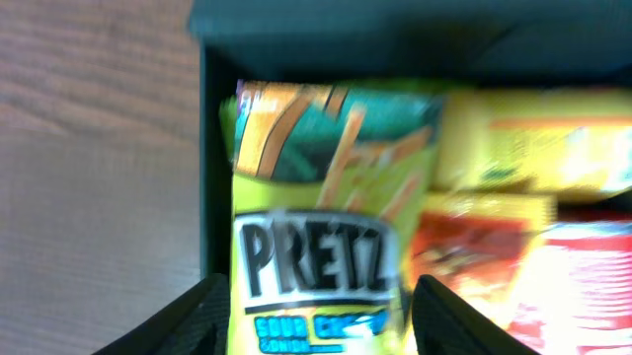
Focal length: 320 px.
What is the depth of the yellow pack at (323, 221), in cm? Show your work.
True span ≈ 7.1 cm
Opposite edges: (235, 217), (415, 227)
Span in the image = √((415 - 235)² + (227 - 217)²) = 180 px
Distance = focal length · true span / span in the image = 320 · 7.1 / 180 = 12.6 cm
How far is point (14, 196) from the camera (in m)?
0.212
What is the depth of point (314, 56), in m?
0.138
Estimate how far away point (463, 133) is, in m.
0.139
